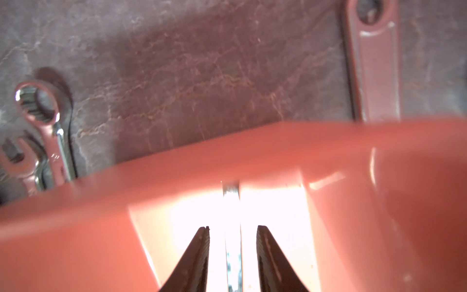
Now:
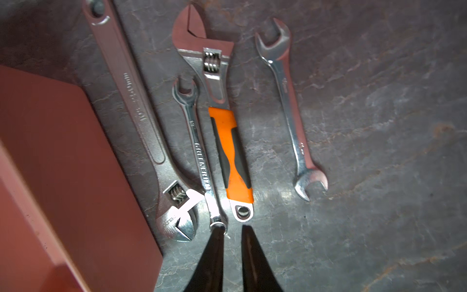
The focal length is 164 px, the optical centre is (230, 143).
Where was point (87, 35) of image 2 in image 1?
[324, 49]
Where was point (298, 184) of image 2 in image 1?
out of view
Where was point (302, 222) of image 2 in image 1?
out of view
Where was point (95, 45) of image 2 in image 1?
[333, 65]
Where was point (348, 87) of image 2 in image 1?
out of view
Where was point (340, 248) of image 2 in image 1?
out of view
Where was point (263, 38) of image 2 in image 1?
out of view
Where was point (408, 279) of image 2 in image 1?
out of view
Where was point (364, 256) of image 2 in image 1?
out of view
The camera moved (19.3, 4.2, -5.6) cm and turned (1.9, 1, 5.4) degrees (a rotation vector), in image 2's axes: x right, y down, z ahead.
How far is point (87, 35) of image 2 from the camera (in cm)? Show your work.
In image 1: (324, 49)
Lens distortion: small, but non-square pixels can throw off triangulation
Depth ≈ 16.0 cm
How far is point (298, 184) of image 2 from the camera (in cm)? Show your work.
In image 1: out of view, so can't triangulate
Depth ≈ 18.1 cm
